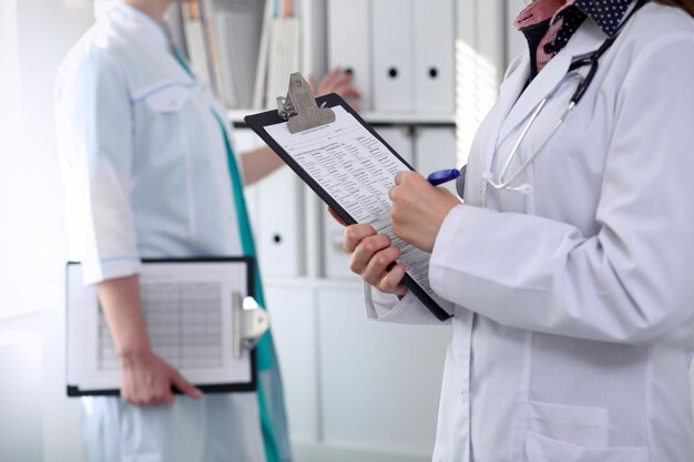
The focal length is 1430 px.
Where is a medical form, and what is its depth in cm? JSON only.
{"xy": [356, 182], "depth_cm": 151.6}
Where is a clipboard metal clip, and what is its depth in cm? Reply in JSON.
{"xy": [247, 322], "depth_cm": 206.2}
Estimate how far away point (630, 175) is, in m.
1.359
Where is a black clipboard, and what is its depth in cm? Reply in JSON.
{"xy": [322, 193], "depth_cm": 148.6}
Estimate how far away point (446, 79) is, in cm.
253.2
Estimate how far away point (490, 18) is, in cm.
246.8
